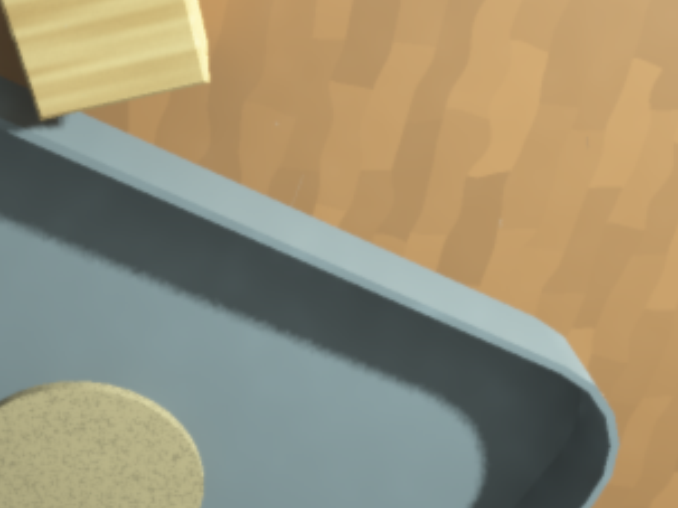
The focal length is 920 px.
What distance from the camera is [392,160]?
279mm

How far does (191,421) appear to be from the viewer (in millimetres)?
311

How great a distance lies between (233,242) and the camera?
11.04 inches

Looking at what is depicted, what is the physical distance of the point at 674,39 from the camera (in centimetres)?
27.4

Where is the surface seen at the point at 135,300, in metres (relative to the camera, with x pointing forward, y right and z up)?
(0.285, -0.064, -0.015)

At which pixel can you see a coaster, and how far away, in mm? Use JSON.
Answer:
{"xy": [79, 480], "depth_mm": 311}

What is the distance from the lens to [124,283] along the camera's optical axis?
0.924 feet

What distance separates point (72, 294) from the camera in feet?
0.921

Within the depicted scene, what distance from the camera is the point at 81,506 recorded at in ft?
1.039

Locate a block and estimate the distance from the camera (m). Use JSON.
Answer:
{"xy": [99, 1], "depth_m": 0.203}

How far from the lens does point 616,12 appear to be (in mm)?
267
